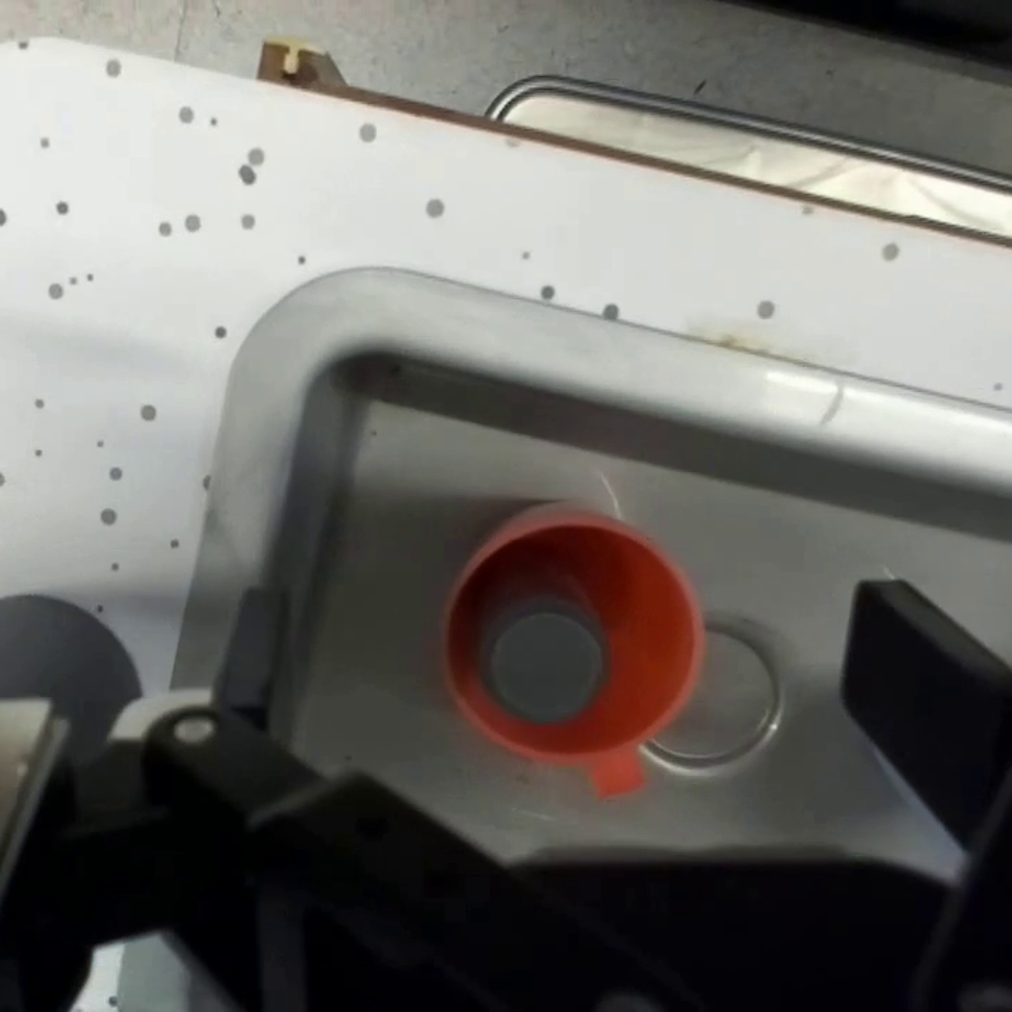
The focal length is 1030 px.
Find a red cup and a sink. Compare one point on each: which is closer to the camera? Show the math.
Red cup: pixel (652, 634), depth ~ 21.5 cm
Sink: pixel (695, 383), depth ~ 19.0 cm
Depths: 19.0 < 21.5
Answer: sink
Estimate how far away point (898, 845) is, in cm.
26.7
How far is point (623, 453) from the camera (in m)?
0.25
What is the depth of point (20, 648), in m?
0.19
